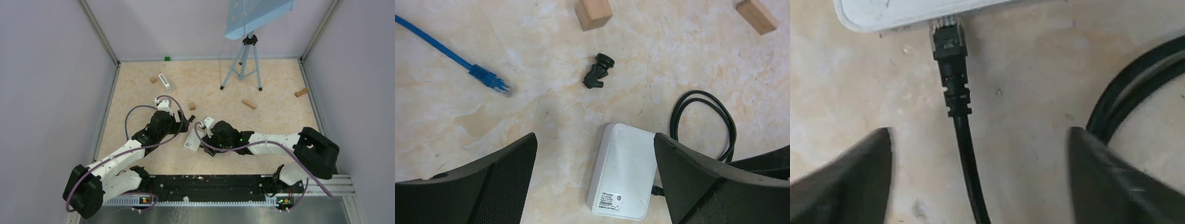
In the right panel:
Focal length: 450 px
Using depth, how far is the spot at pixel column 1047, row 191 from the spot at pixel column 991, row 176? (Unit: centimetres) 2.3
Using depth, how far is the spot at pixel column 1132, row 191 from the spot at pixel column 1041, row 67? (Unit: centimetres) 8.7
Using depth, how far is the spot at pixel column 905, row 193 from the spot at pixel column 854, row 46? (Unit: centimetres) 6.4
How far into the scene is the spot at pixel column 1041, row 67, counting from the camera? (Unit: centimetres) 17.3
